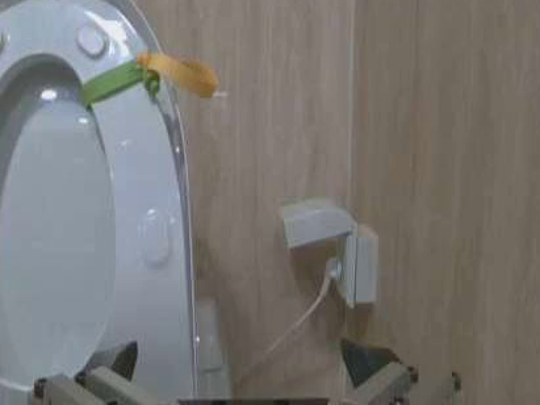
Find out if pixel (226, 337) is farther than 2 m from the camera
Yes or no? no
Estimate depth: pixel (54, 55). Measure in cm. 51.4 cm
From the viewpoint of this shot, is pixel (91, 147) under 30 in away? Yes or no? yes
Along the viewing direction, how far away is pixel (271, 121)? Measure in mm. 859 mm
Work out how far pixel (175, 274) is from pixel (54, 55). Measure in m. 0.264 m
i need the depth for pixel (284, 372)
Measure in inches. 34.9 in
